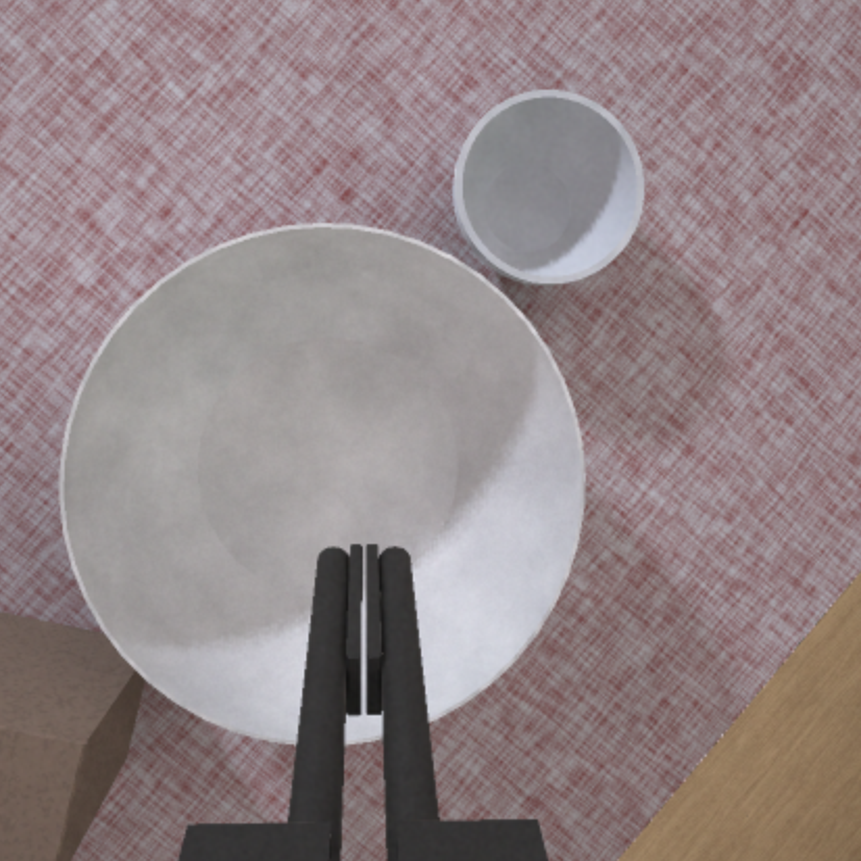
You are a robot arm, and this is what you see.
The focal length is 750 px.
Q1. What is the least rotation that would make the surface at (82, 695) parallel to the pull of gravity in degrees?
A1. 0°

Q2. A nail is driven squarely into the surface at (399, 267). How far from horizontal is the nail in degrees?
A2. 22°

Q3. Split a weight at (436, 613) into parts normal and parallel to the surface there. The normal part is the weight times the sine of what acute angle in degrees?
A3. 39°

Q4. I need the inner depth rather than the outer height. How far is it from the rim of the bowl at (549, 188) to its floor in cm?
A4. 4 cm

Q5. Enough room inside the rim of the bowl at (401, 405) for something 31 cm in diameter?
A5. No

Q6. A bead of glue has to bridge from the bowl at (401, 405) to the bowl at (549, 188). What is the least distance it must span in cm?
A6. 2 cm

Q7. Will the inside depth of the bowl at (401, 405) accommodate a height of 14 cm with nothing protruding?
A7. No

